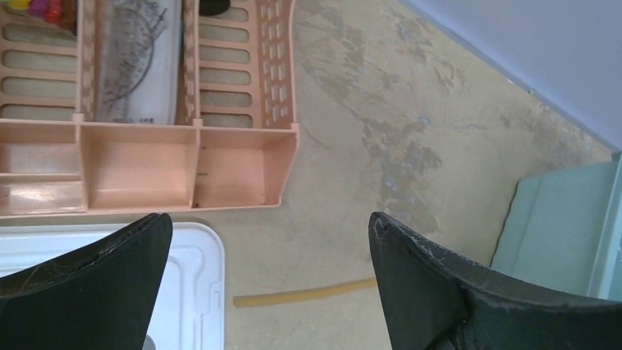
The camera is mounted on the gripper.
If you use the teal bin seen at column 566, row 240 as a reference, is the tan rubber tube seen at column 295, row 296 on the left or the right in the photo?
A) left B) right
A) left
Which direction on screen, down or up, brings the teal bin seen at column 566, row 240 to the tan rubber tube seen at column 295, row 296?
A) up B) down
B) down
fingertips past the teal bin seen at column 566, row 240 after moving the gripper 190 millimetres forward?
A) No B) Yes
B) Yes
